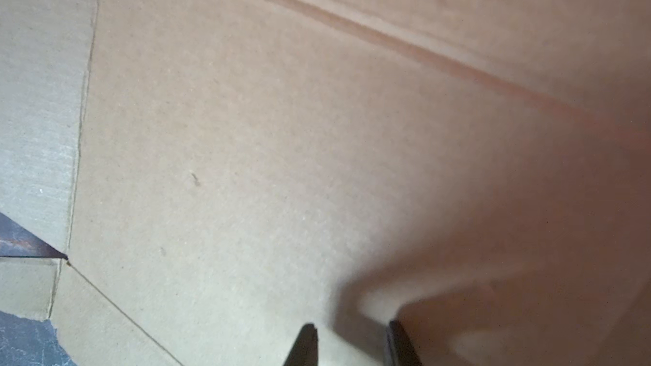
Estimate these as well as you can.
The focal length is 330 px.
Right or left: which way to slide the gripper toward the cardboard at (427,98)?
Looks like right.
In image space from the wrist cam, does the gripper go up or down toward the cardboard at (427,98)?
Up, toward the cardboard at (427,98).
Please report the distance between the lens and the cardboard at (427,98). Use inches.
3 inches from the camera.
